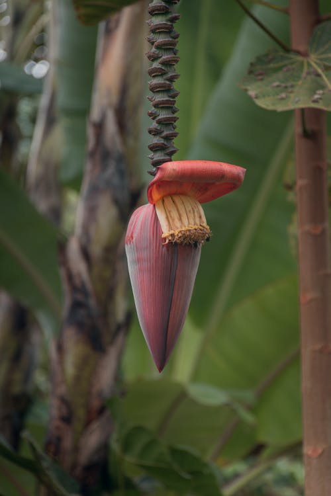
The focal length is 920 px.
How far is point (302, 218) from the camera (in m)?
1.363
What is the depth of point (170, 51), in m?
1.065
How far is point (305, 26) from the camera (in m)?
1.364
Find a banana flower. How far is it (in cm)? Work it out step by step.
Position in the image: (173, 245)
Endpoints: (159, 370), (194, 160)
Apparent span = sqrt((194 - 159)^2 + (370 - 160)^2) = 213 px
Physical span ≈ 25.0 cm
Depth = focal length * physical span / apparent span = 920 * 25.0 / 213 = 108.0 cm
